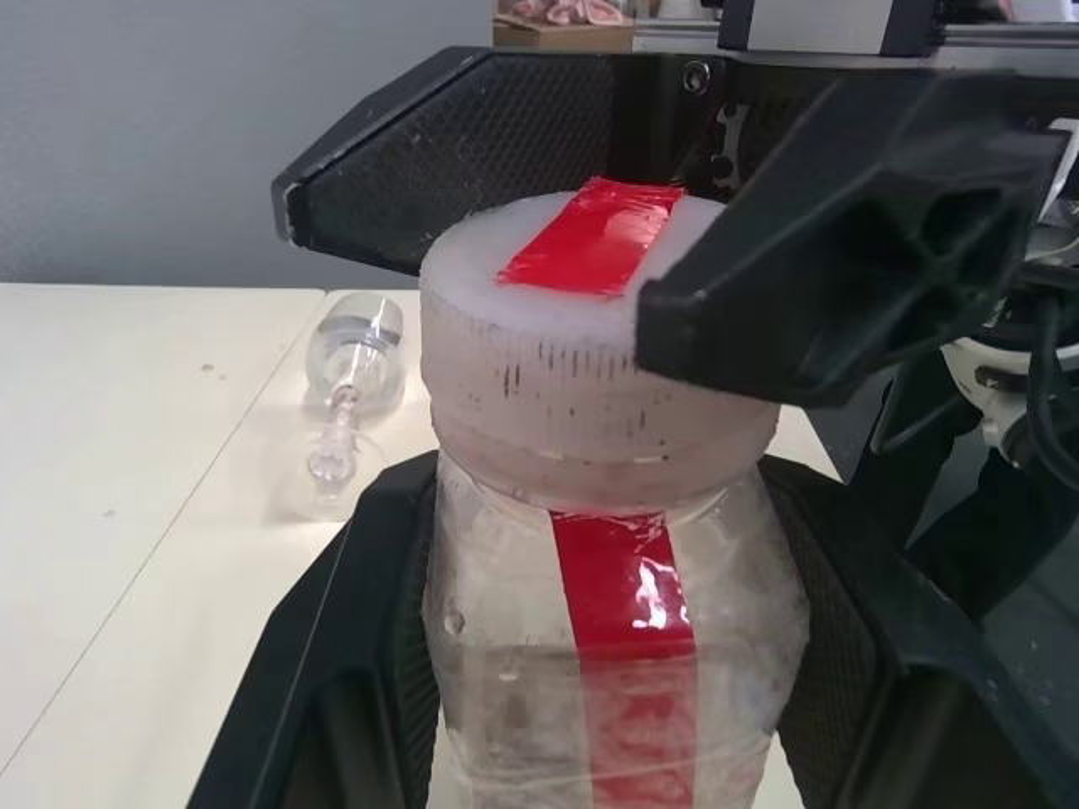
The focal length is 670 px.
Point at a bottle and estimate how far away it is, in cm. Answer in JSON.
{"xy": [616, 614], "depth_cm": 6.3}
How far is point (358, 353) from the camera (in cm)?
45.2
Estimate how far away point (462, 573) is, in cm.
6.9
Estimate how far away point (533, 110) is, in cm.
8.4
